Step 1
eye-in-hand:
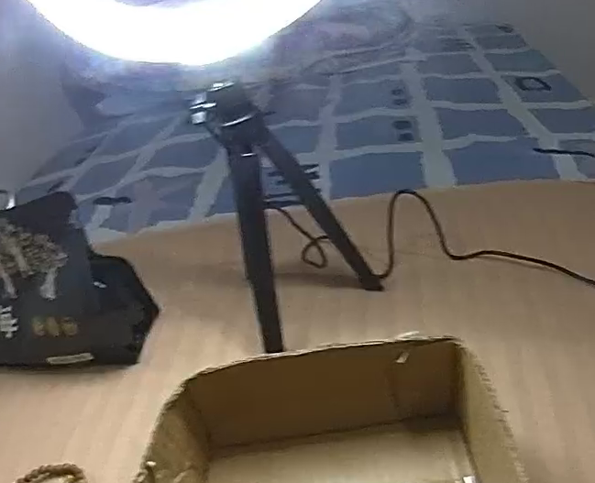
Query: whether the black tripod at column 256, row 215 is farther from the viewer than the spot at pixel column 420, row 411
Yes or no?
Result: yes
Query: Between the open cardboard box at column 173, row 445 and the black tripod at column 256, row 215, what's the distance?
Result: approx. 16.3 cm
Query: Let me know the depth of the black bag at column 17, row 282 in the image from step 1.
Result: approx. 42.7 cm
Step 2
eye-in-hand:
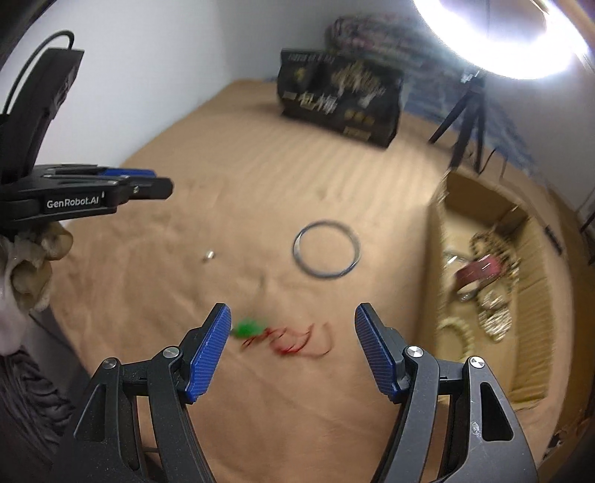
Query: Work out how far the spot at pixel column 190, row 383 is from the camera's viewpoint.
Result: approx. 6.2 cm
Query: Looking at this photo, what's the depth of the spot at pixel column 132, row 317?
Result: approx. 21.1 cm
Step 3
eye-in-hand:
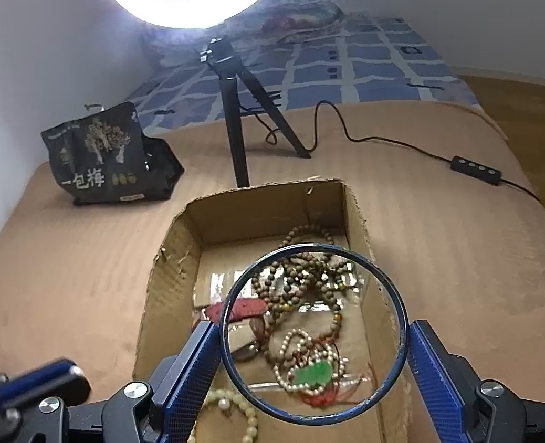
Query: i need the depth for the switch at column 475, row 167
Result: approx. 34.2 cm
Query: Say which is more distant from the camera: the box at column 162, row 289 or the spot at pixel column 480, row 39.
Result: the spot at pixel column 480, row 39
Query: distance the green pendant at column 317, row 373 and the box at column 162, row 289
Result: approx. 14.4 cm
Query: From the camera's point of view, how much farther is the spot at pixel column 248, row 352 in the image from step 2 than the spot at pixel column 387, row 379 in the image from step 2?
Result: approx. 12.5 cm
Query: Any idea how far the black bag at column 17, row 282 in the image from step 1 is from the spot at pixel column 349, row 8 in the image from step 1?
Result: approx. 83.8 cm
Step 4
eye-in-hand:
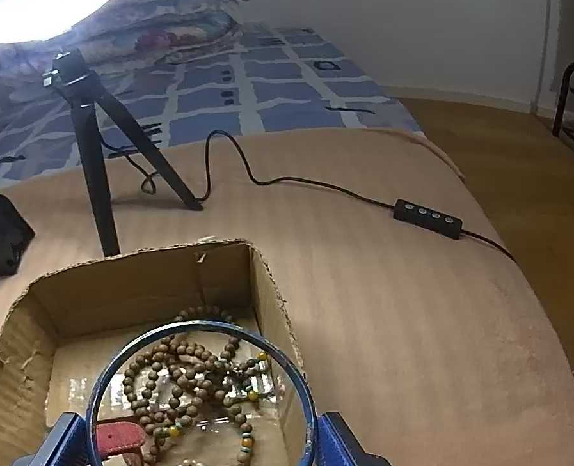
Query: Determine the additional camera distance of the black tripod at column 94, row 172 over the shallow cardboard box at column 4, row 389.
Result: approx. 12.6 cm
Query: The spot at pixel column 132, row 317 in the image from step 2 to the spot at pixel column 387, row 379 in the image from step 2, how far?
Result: approx. 26.7 cm
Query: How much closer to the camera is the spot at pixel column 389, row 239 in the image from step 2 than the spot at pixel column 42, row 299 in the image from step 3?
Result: 11.3 cm
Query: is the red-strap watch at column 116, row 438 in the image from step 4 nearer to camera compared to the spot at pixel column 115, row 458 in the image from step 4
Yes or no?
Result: yes
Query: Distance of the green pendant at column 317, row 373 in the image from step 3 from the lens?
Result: approx. 21.6 cm
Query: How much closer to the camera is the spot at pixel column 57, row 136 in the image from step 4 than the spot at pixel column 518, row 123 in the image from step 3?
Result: 35.4 cm
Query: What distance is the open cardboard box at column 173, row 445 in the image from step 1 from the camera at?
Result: approx. 28.5 cm
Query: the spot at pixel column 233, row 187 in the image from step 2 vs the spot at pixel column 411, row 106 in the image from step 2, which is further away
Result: the spot at pixel column 411, row 106 in the image from step 2
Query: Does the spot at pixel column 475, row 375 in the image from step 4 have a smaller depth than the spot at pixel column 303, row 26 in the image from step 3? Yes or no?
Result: yes
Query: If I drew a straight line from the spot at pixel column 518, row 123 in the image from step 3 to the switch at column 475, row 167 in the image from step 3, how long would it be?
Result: approx. 103.5 cm
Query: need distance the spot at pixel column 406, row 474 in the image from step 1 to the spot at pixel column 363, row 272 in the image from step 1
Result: approx. 19.4 cm
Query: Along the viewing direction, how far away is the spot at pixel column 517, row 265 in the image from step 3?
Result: approx. 24.7 cm
